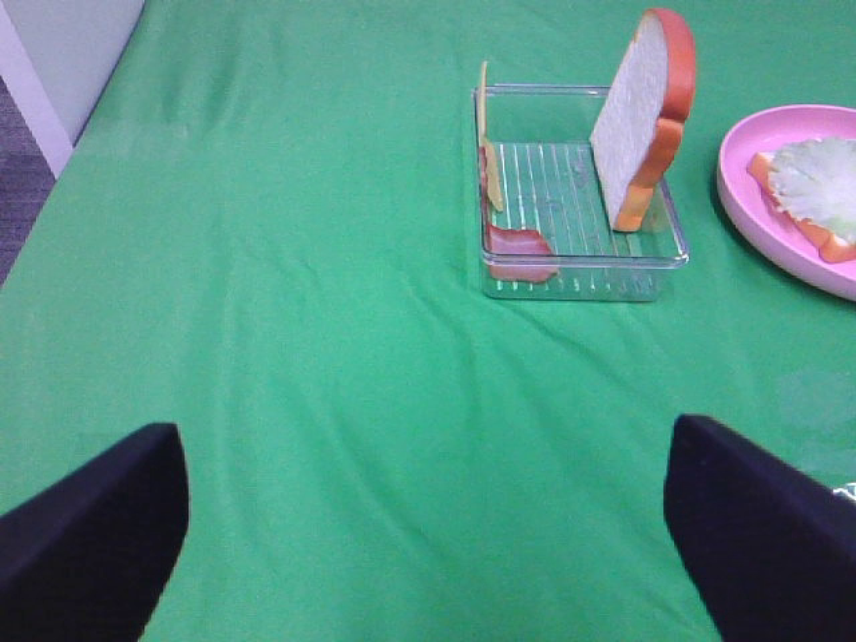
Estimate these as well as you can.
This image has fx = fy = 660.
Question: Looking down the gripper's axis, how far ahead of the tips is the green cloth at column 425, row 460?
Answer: 222 millimetres

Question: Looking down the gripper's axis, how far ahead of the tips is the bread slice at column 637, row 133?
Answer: 369 millimetres

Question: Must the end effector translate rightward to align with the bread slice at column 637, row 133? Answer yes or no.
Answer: yes

